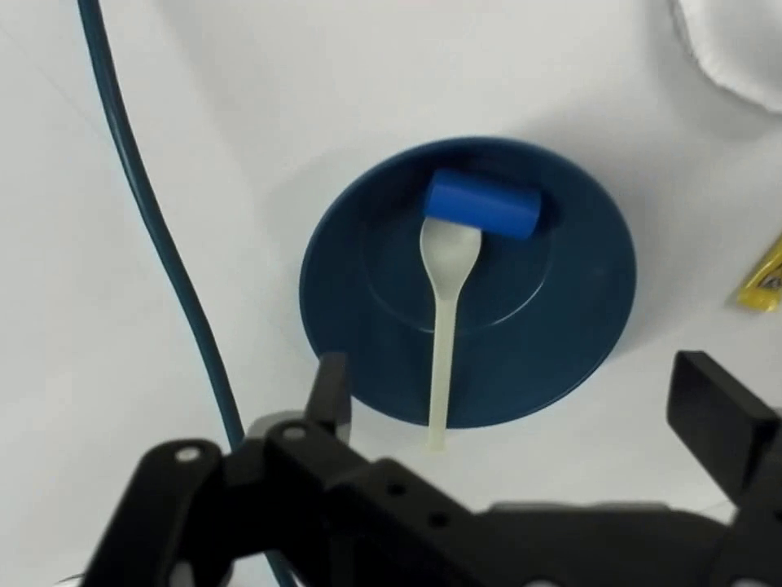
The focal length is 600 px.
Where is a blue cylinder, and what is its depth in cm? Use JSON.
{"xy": [483, 205], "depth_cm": 31.9}
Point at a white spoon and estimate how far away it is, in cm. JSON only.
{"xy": [445, 326], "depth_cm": 36.7}
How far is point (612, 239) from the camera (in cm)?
30.8
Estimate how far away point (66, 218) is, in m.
0.356
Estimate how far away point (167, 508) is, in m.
0.092
